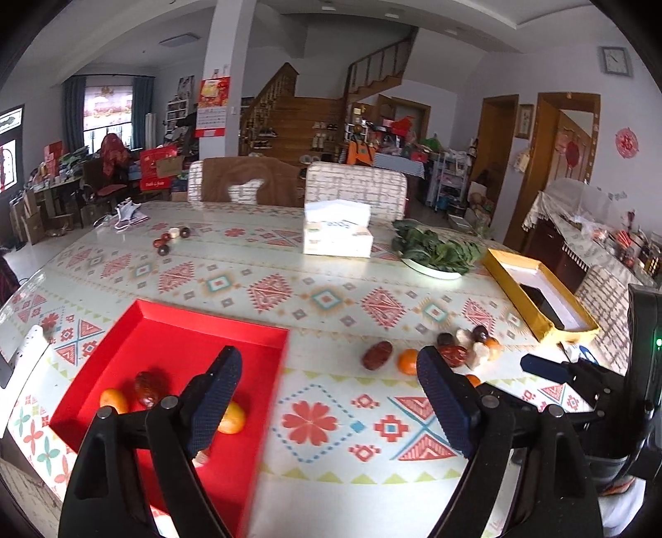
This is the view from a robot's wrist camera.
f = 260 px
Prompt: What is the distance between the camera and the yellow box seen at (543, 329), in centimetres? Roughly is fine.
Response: Around 34 cm.

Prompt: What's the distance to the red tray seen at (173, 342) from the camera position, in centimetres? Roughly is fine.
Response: Approximately 28 cm.

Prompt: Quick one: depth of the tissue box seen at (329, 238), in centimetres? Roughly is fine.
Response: It's about 49 cm away.

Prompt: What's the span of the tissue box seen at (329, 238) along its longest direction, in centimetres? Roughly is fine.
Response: Around 14 cm long.

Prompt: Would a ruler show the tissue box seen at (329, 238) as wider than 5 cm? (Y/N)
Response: Y

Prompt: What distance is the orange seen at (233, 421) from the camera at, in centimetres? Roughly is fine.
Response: Maybe 19 cm.

